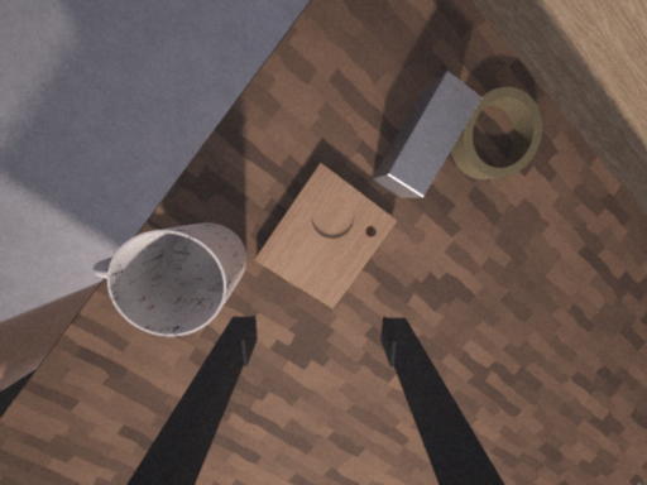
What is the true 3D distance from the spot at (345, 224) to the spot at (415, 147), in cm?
approx. 10.7 cm
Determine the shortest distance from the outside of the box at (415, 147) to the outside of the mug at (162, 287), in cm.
approx. 17.2 cm
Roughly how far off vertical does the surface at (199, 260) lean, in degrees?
approx. 90 degrees
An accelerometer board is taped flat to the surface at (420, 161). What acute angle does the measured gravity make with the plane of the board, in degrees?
approx. 90 degrees
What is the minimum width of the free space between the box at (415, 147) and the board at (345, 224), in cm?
approx. 2.4 cm
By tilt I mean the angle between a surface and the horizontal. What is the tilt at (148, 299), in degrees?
approx. 89 degrees
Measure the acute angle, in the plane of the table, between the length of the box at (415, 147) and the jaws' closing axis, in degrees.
approx. 61 degrees
